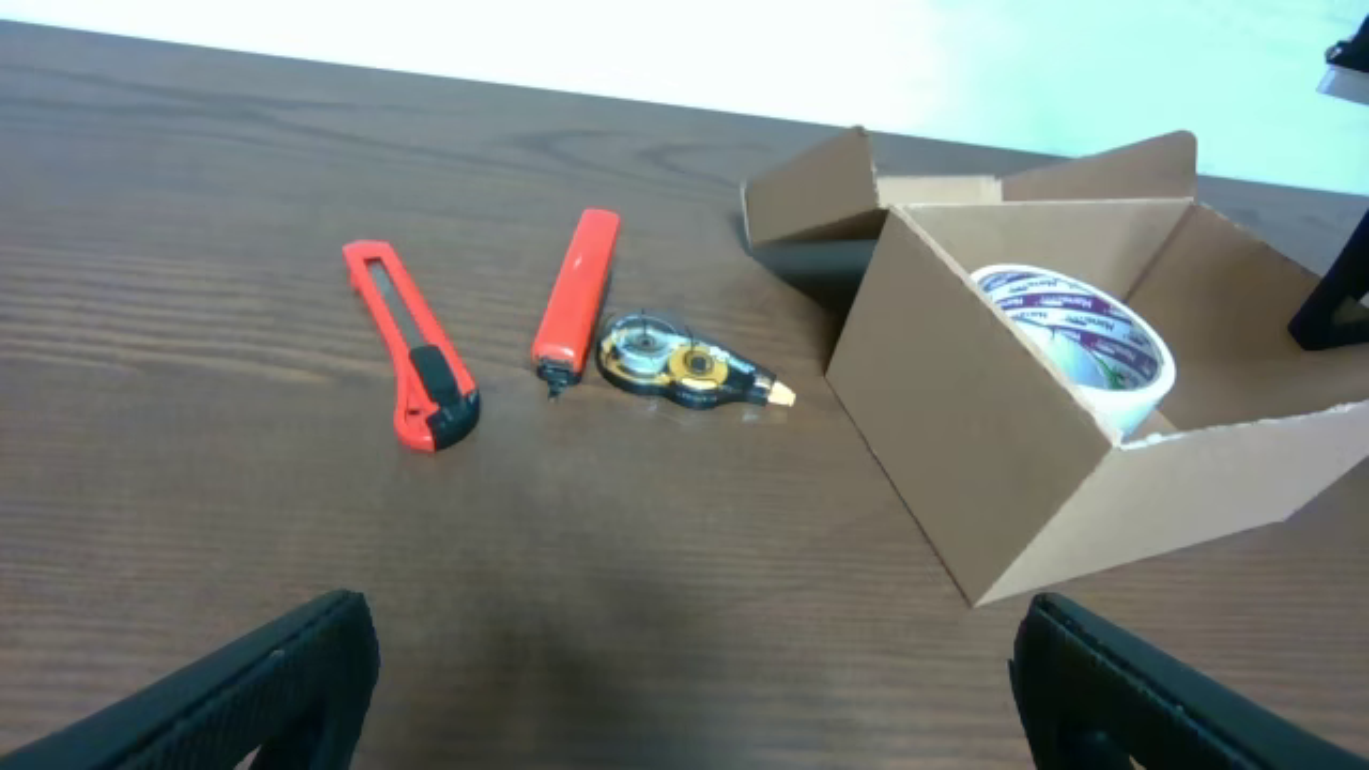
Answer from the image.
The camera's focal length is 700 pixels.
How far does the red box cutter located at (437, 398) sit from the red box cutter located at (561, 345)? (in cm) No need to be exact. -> 6 centimeters
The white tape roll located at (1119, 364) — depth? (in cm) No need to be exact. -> 30 centimeters
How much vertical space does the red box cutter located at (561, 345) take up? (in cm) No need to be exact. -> 4 centimeters
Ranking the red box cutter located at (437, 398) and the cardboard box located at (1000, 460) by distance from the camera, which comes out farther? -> The red box cutter
